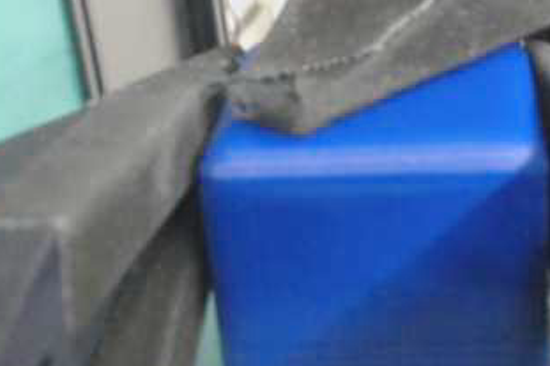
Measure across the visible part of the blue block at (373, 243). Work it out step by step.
Actual span: about 3.7 cm
Edges: (209, 259), (549, 228)
Span in the image = sqrt((549 - 209)^2 + (259 - 228)^2) = 341 px
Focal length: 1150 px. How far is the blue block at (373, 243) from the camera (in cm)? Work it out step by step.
Depth = focal length * actual span / span in the image = 1150 * 3.7 / 341 = 12.5 cm
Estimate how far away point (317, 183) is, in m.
0.12
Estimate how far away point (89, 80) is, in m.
0.61
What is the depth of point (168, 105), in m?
0.13
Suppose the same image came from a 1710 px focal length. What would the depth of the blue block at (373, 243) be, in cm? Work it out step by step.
Depth = focal length * actual span / span in the image = 1710 * 3.7 / 341 = 18.6 cm
